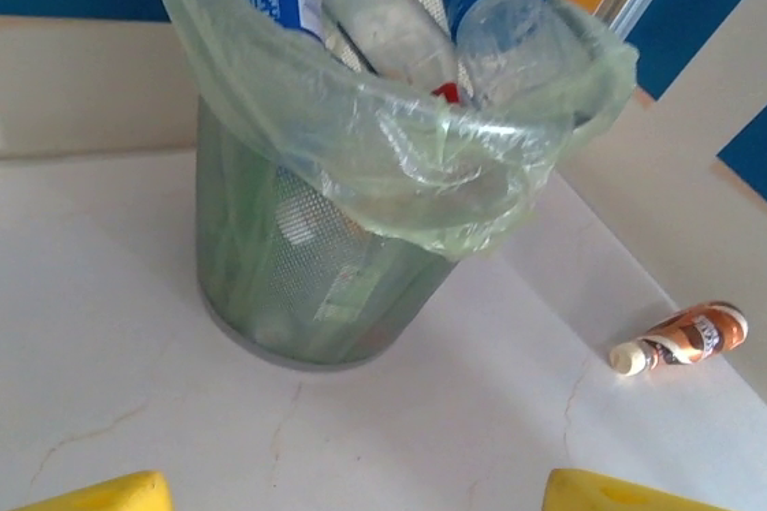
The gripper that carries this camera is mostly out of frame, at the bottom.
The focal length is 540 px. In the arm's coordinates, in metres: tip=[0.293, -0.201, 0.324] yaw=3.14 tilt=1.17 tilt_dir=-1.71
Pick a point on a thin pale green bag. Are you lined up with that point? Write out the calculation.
Thin pale green bag: pixel (457, 176)
Where the gripper would land if lowered straight down: below the picture
Error right in the picture ≈ 0.070 m
Error up in the picture ≈ 0.182 m
Picture right, in the arm's axes = (cos(yaw), sin(yaw)) = (cos(3.14), sin(3.14)) = (-1.000, 0.002)
Picture up, in the arm's axes = (-sin(yaw), cos(yaw)) = (-0.002, -1.000)
Move = error right * picture right + error up * picture up = 0.070 * (-1.000, 0.002) + 0.182 * (-0.002, -1.000) = (-0.070, -0.182) m
Goal = tip + move = (0.293, -0.201) + (-0.070, -0.182) = (0.223, -0.383) m
Length of the move = sqrt((-0.070)^2 + (-0.182)^2) = 0.195 m
Lined up (within 0.02 m)? 0.195 >= 0.02, so no
